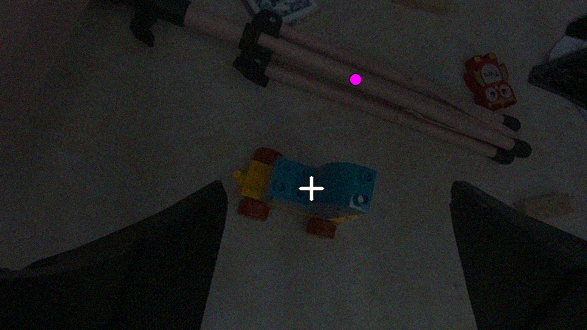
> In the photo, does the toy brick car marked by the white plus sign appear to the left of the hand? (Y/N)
Y
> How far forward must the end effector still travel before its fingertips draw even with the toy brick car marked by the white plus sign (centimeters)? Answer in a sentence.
The toy brick car marked by the white plus sign lies ahead of the gripper tips, along the gripper axis, by 8cm.
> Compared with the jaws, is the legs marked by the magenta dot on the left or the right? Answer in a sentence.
To bring the tool in line with the legs marked by the magenta dot, nudge it right.
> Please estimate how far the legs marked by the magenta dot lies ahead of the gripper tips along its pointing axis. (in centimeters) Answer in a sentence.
The forward offset of the legs marked by the magenta dot from the gripper's fingertips along the approach axis is 20cm.
